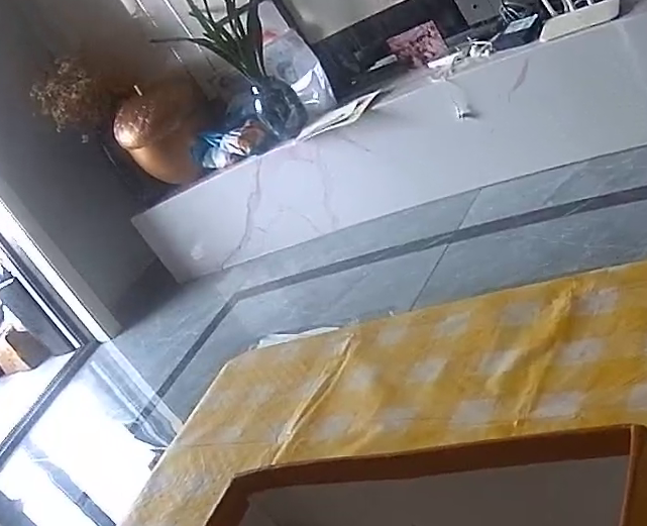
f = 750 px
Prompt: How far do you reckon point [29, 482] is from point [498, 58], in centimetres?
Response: About 176.8 cm, straight-line.

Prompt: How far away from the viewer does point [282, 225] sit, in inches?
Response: Roughly 90.1 in from the viewpoint.

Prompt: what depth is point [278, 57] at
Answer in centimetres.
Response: Its depth is about 220.0 cm.

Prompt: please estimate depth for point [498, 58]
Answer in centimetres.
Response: Depth: 168.6 cm.

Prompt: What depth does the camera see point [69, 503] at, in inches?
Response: It's roughly 72.6 in from the lens.

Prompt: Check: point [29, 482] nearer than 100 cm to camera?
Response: No.

